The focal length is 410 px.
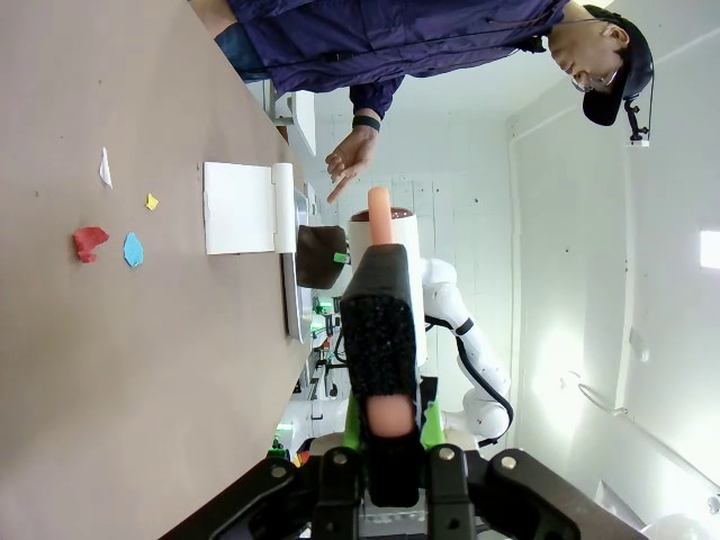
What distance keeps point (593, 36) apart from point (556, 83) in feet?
9.782

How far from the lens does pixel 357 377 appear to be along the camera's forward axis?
0.308 ft

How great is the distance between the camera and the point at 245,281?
583 mm

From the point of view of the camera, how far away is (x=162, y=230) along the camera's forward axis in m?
0.321

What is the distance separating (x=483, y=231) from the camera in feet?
13.665

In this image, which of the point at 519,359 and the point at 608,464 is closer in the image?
the point at 608,464

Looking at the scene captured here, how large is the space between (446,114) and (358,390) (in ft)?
14.688

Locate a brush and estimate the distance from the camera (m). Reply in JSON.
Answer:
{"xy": [383, 326], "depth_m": 0.089}

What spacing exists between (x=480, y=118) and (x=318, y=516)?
4566 mm

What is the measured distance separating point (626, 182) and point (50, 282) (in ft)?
9.268

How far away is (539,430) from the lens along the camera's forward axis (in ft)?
11.419

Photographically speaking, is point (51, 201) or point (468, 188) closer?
point (51, 201)

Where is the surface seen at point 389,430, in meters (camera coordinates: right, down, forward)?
(0.007, 0.038, 0.097)

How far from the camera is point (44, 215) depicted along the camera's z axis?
0.557 ft

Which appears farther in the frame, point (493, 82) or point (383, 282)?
point (493, 82)

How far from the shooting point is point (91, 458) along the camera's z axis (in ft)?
0.629

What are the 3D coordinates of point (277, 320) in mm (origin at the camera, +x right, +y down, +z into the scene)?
(-164, 87, 795)

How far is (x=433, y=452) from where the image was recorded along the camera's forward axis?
96mm
